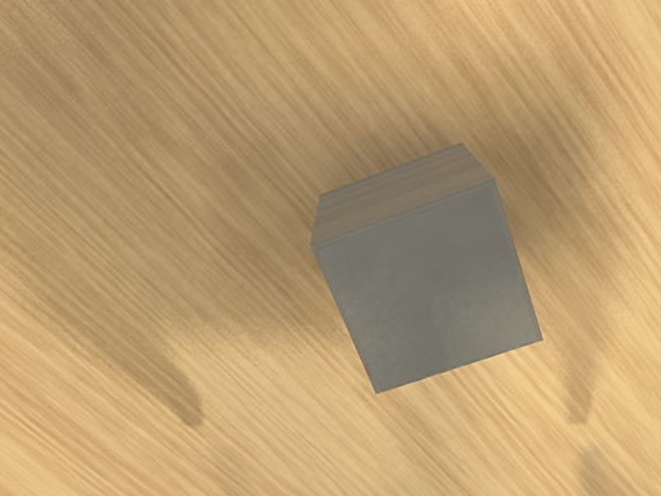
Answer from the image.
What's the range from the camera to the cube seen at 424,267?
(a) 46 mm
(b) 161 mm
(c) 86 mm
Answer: c
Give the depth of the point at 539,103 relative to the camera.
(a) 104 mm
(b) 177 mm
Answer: a
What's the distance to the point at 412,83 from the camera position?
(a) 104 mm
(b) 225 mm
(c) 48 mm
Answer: a
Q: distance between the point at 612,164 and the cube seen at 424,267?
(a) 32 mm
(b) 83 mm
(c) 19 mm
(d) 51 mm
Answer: d
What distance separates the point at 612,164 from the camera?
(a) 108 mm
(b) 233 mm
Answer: a
